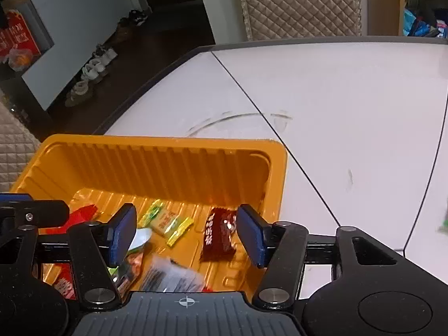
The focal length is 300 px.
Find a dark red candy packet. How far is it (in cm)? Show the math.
Pixel: (221, 220)
Edges: (203, 234), (232, 235)
Apparent size = √((232 - 203)² + (235 - 234)²) = 29 px
Real size ≈ 2.5 cm
Distance = focal length × real size / apparent size = 300 × 2.5 / 29 = 25.9 cm
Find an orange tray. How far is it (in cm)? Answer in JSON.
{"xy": [194, 175], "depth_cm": 26.5}
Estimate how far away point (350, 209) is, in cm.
23.3
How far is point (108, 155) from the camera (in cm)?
29.7
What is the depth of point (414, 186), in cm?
22.1
